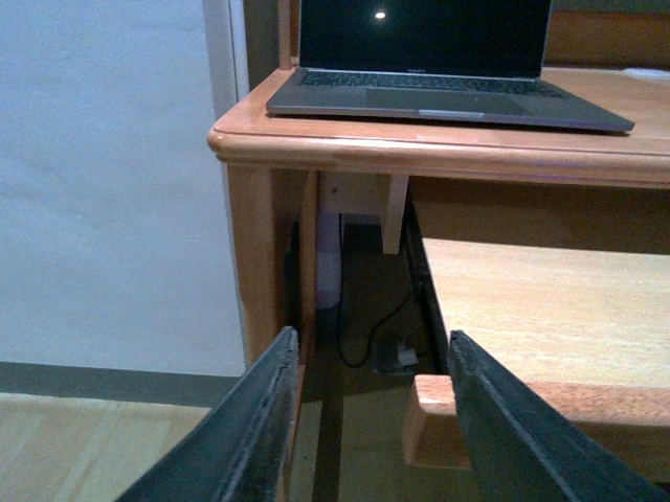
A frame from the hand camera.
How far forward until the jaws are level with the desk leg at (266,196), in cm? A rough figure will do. 24 centimeters in the pointing direction.
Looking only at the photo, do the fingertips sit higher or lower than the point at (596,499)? The fingertips are higher in the photo.
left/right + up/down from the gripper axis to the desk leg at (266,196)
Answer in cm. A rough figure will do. You'd move 6 centimeters left and 6 centimeters down.
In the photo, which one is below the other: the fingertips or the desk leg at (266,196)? The fingertips appear below the desk leg at (266,196) in the photo.
